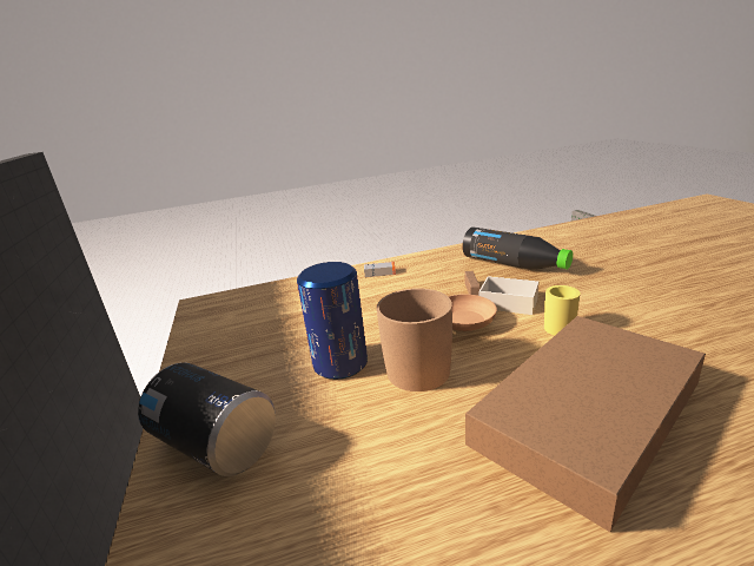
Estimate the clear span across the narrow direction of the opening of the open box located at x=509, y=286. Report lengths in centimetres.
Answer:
4.9 centimeters
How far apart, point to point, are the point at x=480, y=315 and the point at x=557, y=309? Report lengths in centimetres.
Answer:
10.5 centimeters
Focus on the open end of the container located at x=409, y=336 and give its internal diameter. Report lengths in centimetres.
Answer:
7.4 centimeters
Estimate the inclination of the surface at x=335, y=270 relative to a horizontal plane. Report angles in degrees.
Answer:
0°
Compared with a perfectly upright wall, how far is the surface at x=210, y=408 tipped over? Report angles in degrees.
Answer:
66°
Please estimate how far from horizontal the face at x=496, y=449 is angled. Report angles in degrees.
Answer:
90°
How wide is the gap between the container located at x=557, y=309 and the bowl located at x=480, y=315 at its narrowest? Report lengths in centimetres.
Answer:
5.8 centimeters
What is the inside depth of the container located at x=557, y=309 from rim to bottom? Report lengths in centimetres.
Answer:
4.4 centimeters
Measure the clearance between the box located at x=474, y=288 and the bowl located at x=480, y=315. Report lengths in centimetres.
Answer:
2.5 centimeters
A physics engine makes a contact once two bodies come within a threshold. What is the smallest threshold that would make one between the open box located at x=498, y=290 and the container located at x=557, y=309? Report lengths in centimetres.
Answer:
2.6 centimeters
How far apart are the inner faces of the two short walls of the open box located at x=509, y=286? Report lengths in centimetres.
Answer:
6.9 centimeters
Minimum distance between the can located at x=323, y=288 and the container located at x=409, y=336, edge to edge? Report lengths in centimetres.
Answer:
2.2 centimeters
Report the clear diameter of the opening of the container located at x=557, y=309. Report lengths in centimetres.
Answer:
3.0 centimeters
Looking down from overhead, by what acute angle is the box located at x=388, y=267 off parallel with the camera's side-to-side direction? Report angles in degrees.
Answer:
1°
